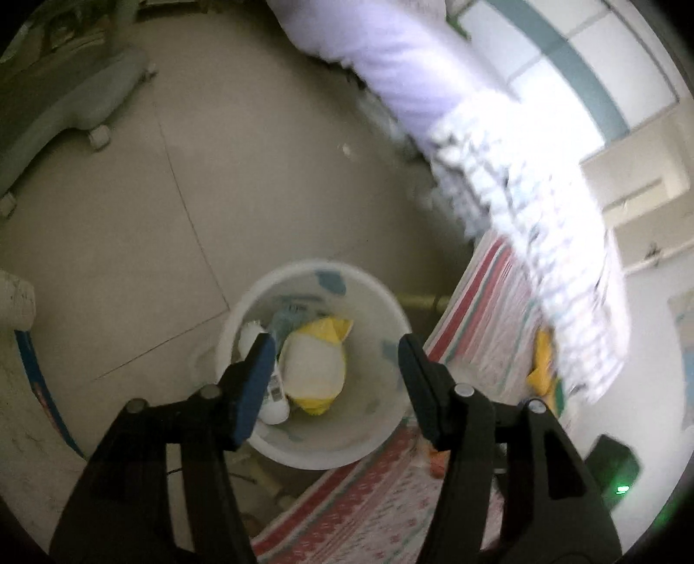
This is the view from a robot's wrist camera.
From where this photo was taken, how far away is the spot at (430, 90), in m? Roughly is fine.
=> 0.44 m
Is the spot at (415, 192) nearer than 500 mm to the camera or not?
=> no
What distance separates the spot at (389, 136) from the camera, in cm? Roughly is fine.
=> 77 cm
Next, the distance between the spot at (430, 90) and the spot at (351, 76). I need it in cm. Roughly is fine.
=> 51 cm
